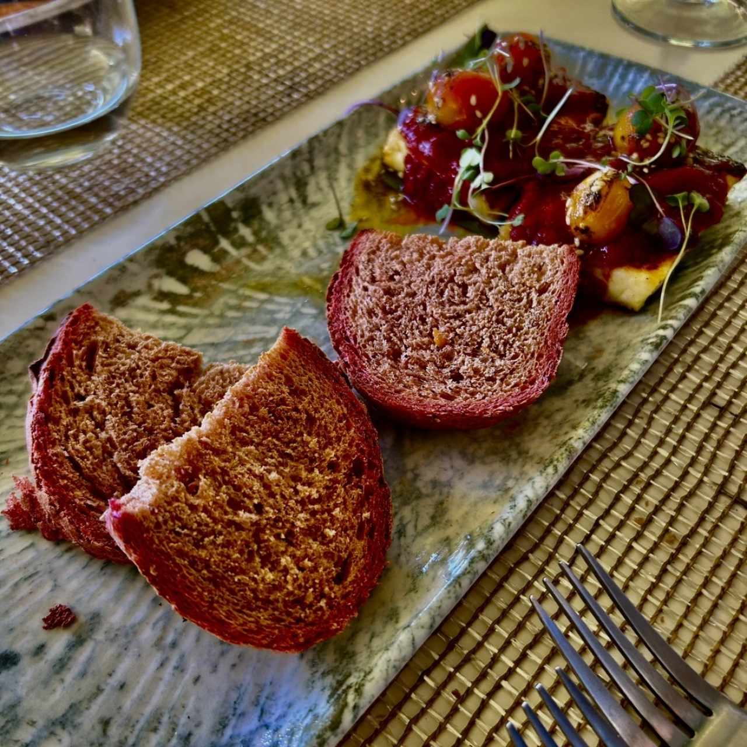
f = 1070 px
the red-tinted sourdough bread seen at (x=264, y=507) width (real) = 6.6 centimetres
the cherry tomato seen at (x=654, y=136) len = 2.8 centimetres
the fork tine seen at (x=656, y=640) estimated length = 5.2 centimetres
the microgreen sprout seen at (x=681, y=204) depth = 35.0 centimetres
object width the fork tine seen at (x=656, y=640) = 0.4 centimetres
the microgreen sprout seen at (x=681, y=204) aperture needed = 1.2 centimetres
the yellow tomato seen at (x=599, y=207) width, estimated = 2.5 centimetres
